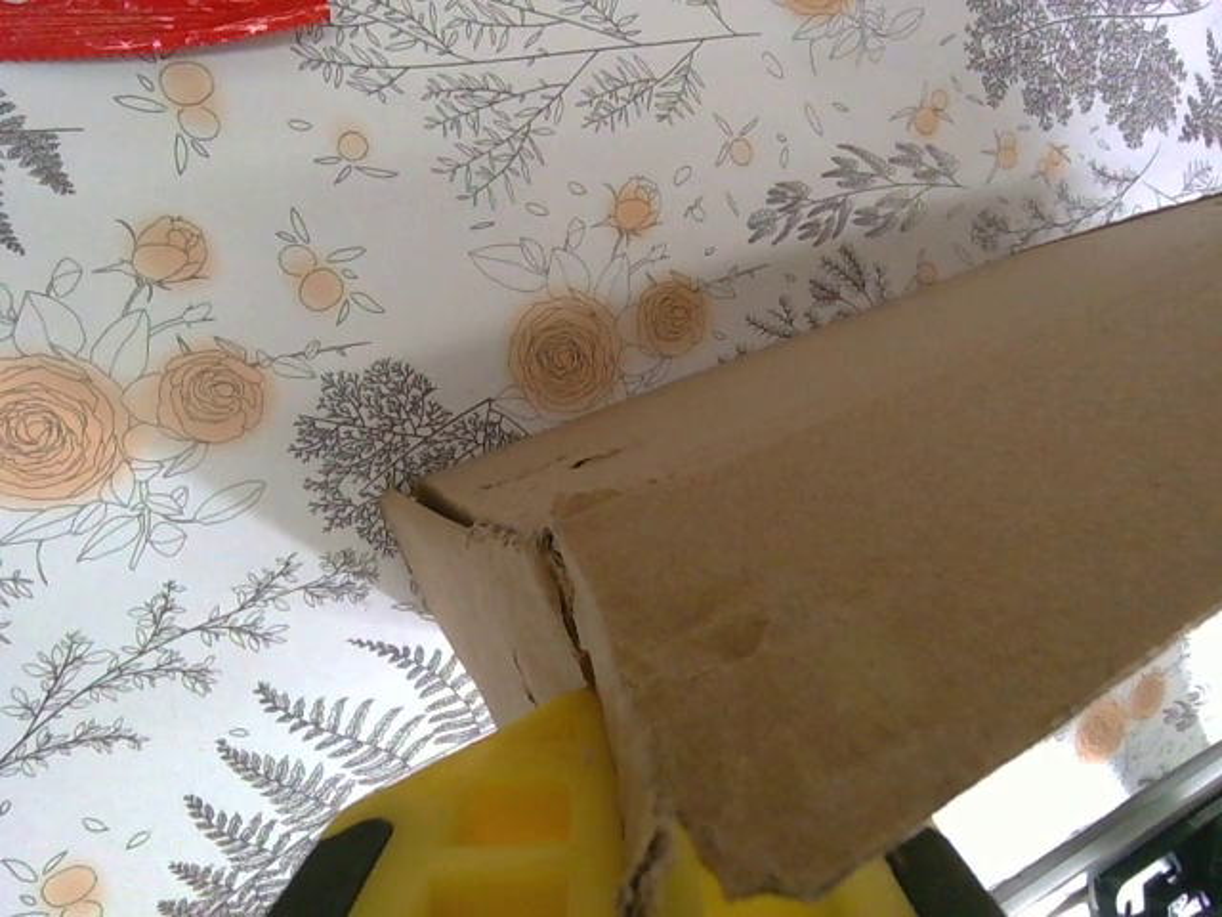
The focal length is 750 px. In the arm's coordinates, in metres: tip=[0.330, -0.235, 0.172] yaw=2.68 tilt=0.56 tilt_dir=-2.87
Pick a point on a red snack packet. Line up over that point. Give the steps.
Red snack packet: pixel (125, 29)
Spot straight below the gripper: (446, 555)
Error right in the image ≈ -0.069 m
Error up in the image ≈ 0.133 m
Image right, in the arm's axes = (cos(yaw), sin(yaw)) = (cos(2.68), sin(2.68)) = (-0.895, 0.445)
Image up, in the arm's axes = (-sin(yaw), cos(yaw)) = (-0.445, -0.895)
Move = error right · image right + error up · image up = -0.069 · (-0.895, 0.445) + 0.133 · (-0.445, -0.895) = (0.003, -0.150) m
Target = tip + move = (0.330, -0.235) + (0.003, -0.150) = (0.333, -0.385) m
Length of the move = √(0.003² + (-0.150)²) = 0.150 m
Lined up before the move (within 0.02 m)? 0.150 ≥ 0.02, so no
